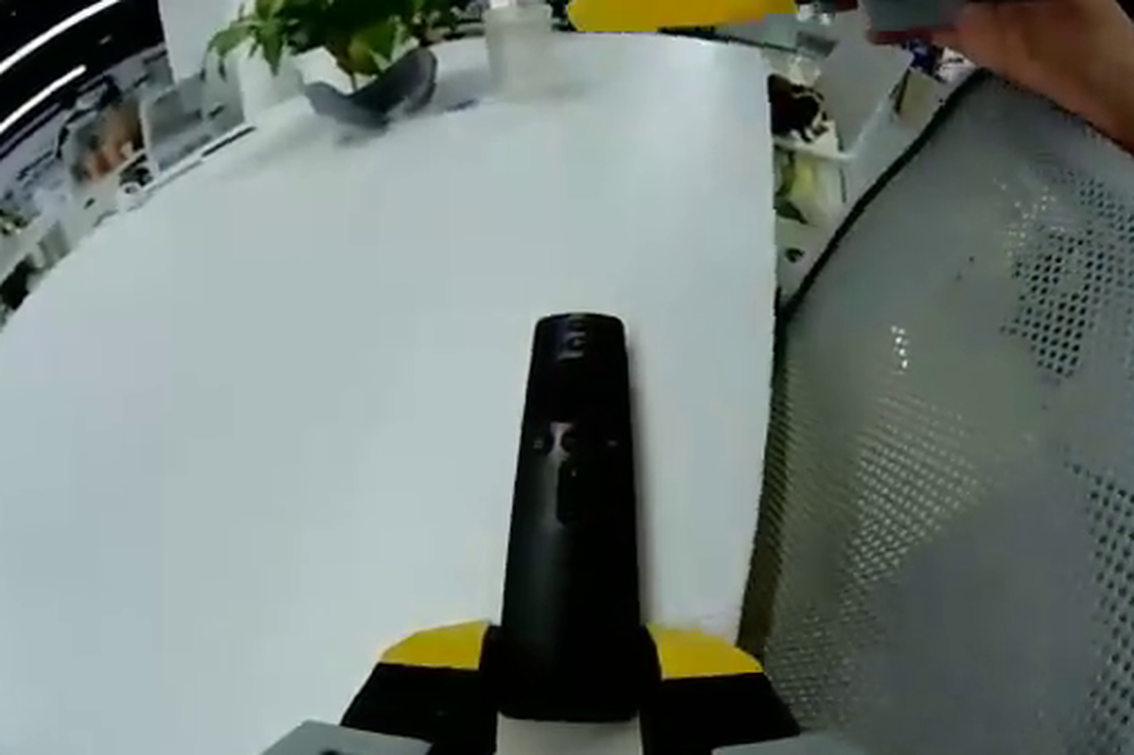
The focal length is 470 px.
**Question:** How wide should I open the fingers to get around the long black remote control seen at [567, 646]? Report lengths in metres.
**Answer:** Just about 0.035 m.

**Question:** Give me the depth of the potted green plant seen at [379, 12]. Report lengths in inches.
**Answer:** It's roughly 16.4 in from the lens.

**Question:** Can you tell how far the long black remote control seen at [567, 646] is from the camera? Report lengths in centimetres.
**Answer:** Depth: 10.1 cm.

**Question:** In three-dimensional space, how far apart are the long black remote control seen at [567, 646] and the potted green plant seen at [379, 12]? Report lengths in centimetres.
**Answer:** Looks like 67.0 cm.

